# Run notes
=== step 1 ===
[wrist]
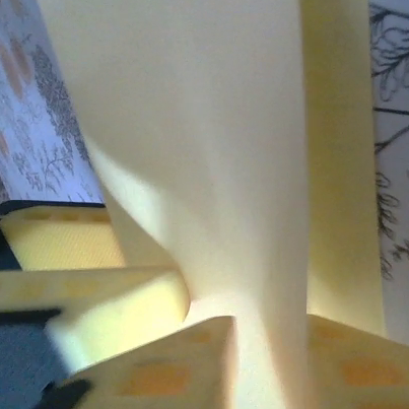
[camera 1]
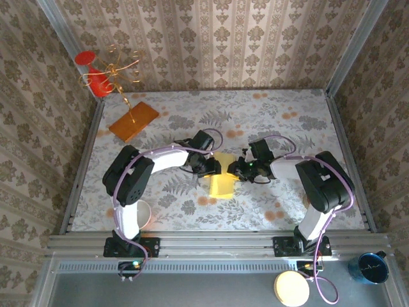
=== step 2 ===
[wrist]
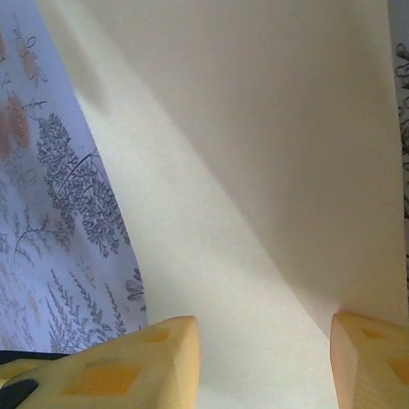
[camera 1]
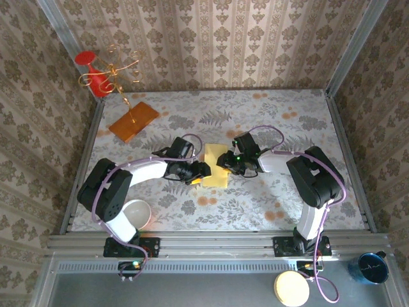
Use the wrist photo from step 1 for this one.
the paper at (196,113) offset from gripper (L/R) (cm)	1.6 to the left
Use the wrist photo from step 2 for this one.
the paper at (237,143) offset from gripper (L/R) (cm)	0.7 to the left
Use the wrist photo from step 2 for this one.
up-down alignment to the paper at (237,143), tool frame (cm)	3.9 up
